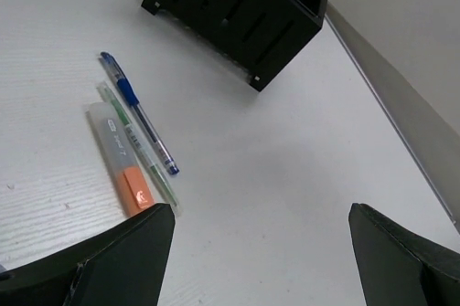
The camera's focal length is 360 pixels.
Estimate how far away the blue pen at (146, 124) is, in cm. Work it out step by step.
Actual size ≈ 15.0 cm
Endpoints: (103, 52), (176, 173)
Size in pixels = √((176 - 103)² + (173 - 52)²) = 141 px
Depth = focal length · actual size / size in pixels = 360 · 15.0 / 141 = 38.3 cm
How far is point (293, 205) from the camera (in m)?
0.443
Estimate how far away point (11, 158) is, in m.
0.278
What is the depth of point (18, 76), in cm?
31.1
